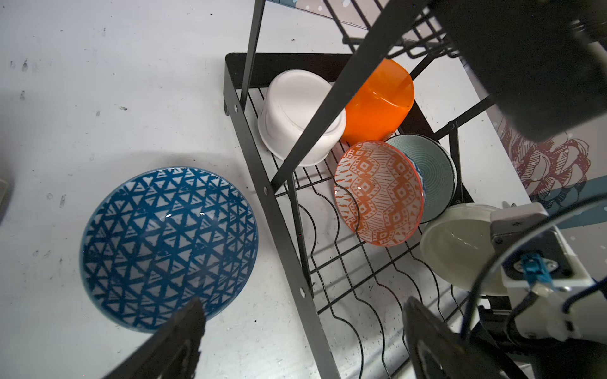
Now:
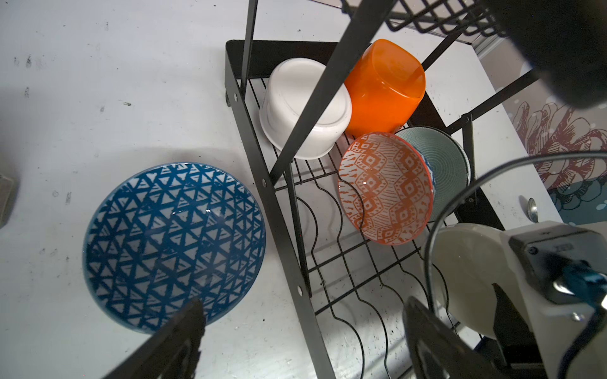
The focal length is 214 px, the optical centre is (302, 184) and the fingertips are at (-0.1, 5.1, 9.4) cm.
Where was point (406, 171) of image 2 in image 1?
[397, 176]
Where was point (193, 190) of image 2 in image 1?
[188, 194]
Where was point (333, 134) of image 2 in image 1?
[329, 142]
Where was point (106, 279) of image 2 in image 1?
[102, 279]
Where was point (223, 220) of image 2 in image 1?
[217, 223]
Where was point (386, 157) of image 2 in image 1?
[379, 163]
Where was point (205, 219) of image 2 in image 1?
[199, 222]
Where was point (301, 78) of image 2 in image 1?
[298, 89]
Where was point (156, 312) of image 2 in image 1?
[150, 311]
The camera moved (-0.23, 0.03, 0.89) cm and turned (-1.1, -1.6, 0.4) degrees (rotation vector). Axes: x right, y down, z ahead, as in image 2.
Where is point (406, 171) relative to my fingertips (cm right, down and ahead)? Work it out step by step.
Same point in image 1: (397, 176)
Lens distortion: small
Without the rotation = (397, 176) rotated by (1.1, 1.6, -0.4) degrees = (404, 171)
Parallax in x = 404 - 406 = -2 px, too small to triangulate
Depth by eye: about 24.4 cm
Right of the camera = (x - centre x) * depth / focal length = (406 - 302) * 24.4 / 214 = 11.9 cm
Down from the camera = (y - centre y) * depth / focal length = (171 - 184) * 24.4 / 214 = -1.5 cm
From the fingertips = (right, down, depth) - fingertips = (11.9, -1.5, 24.4) - (-0.1, 5.1, 9.4) = (12.0, -6.6, 15.0) cm
Would closing now pinch that exact spot? no
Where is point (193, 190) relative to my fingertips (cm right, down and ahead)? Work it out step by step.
Same point in image 1: (188, 194)
Lens distortion: small
Without the rotation = (188, 194) rotated by (1.1, 1.6, -0.4) degrees = (196, 191)
Parallax in x = 196 - 193 = 3 px, too small to triangulate
Depth by eye: about 20.3 cm
Right of the camera = (x - centre x) * depth / focal length = (193 - 302) * 20.3 / 214 = -10.3 cm
Down from the camera = (y - centre y) * depth / focal length = (190 - 184) * 20.3 / 214 = 0.6 cm
From the fingertips = (right, down, depth) - fingertips = (-10.3, 0.6, 20.3) - (-0.1, 5.1, 9.4) = (-10.2, -4.5, 10.9) cm
Would closing now pinch that exact spot? no
